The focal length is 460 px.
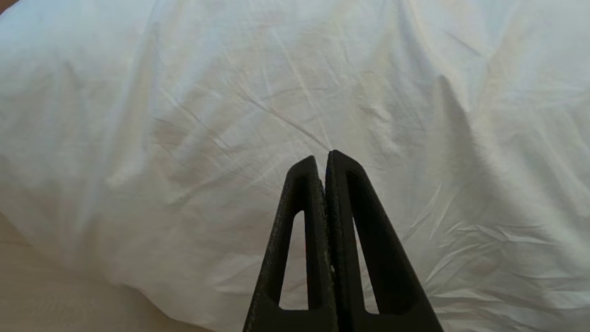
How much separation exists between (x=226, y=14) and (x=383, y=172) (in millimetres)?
210

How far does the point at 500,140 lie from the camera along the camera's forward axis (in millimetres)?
400

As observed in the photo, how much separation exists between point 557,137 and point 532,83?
0.05 meters

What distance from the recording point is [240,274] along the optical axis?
1.734 ft

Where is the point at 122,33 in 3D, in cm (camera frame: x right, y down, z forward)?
(-16.9, -12.9, 45.5)

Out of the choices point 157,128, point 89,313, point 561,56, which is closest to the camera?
point 561,56

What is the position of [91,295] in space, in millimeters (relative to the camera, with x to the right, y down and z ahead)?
(-387, 246, 854)

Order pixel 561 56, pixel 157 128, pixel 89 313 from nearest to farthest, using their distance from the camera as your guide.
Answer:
pixel 561 56, pixel 157 128, pixel 89 313

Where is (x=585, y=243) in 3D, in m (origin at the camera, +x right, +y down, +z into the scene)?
(0.253, 0.068, 0.406)

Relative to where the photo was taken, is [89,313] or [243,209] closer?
[243,209]

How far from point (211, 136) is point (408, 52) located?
19.5 centimetres

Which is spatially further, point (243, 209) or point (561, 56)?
point (243, 209)

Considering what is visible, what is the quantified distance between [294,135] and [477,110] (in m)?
0.16

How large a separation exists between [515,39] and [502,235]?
172 mm

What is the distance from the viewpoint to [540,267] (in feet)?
1.38

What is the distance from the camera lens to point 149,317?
819 millimetres

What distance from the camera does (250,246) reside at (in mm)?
500

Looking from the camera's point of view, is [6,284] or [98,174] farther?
[6,284]

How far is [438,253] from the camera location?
460 mm

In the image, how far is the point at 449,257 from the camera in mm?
465

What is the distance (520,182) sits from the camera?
0.40 m

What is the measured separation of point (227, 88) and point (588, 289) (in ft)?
1.23

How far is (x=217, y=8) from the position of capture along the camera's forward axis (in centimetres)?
45.0
